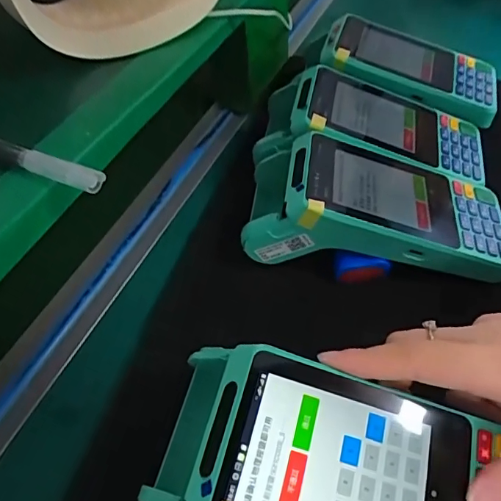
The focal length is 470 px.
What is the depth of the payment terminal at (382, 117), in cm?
35.4
